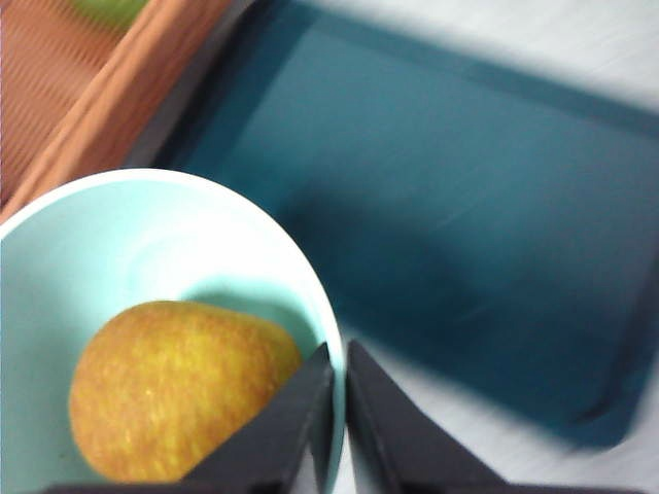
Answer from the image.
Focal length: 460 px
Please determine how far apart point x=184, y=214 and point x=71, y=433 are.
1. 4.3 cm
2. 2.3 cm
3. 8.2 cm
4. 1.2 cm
3

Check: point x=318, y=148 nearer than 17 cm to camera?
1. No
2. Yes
1

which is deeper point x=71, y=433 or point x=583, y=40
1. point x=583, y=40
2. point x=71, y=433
1

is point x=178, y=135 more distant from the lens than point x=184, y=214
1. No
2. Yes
2

